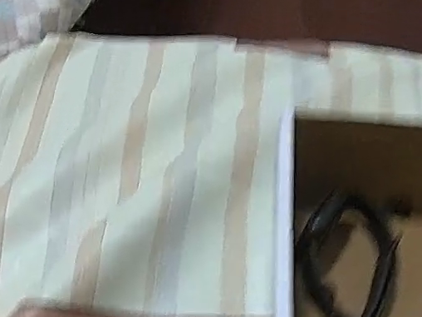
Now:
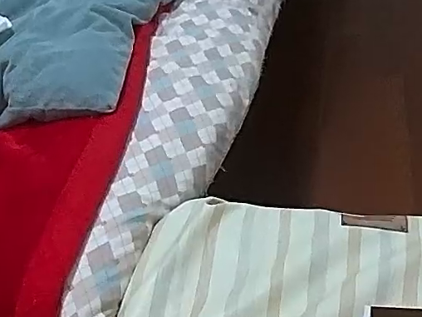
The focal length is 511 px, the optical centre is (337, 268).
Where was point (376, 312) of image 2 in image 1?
[304, 128]
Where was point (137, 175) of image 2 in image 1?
out of view
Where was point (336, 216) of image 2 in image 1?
[229, 41]
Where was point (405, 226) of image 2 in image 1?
[326, 51]
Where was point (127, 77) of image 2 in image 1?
out of view
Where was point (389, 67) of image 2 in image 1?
out of view
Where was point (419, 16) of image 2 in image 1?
out of view
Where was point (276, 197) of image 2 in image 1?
hidden
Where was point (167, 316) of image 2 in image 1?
out of view
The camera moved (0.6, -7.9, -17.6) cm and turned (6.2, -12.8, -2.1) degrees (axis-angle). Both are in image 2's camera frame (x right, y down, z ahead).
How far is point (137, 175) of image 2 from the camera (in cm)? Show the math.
Same point in image 1: out of view, so can't triangulate
Depth by eye ≈ 58.8 cm
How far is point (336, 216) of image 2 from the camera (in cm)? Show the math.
Same point in image 1: (229, 41)
Lens distortion: too large to triangulate
Depth by eye ≈ 56.5 cm
